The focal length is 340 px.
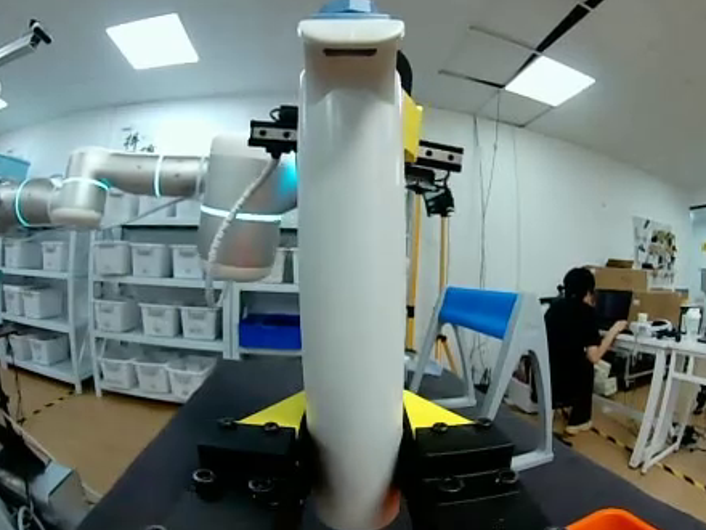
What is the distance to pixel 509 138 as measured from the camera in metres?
2.991

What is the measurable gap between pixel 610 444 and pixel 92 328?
3.730 metres

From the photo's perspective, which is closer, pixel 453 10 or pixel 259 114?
pixel 453 10

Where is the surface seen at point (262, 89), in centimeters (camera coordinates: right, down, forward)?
(-80.2, -155.0, 263.1)

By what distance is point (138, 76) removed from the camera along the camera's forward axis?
2119 mm

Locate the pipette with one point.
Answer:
[352, 265]

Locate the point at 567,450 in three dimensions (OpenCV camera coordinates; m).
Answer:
(0.351, 0.303, 0.413)

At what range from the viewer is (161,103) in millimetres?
2587

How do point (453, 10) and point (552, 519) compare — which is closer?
point (552, 519)

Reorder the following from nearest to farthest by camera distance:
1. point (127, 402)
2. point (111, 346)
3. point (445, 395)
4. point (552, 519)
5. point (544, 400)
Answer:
point (552, 519)
point (544, 400)
point (445, 395)
point (127, 402)
point (111, 346)

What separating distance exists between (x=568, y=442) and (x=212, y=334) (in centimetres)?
253.0

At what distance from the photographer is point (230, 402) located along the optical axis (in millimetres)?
661

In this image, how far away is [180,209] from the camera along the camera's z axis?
2169 mm

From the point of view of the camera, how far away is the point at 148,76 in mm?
2157

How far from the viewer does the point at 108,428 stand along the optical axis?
61.69 inches

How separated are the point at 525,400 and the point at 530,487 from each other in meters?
2.348

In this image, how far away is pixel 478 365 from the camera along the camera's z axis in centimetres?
280.9

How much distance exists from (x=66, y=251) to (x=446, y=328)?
3.274 meters
